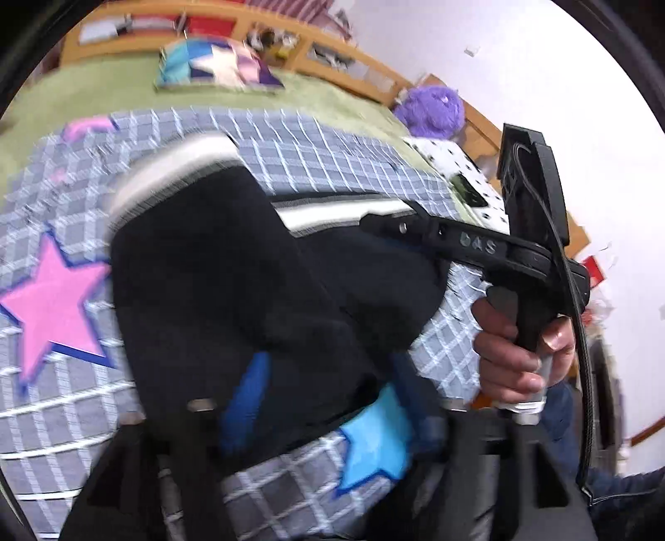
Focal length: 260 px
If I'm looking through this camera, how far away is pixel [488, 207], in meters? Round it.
about 0.87m

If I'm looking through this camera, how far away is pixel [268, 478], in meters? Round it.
about 0.16m

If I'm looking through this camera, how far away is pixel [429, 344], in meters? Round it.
about 0.34m

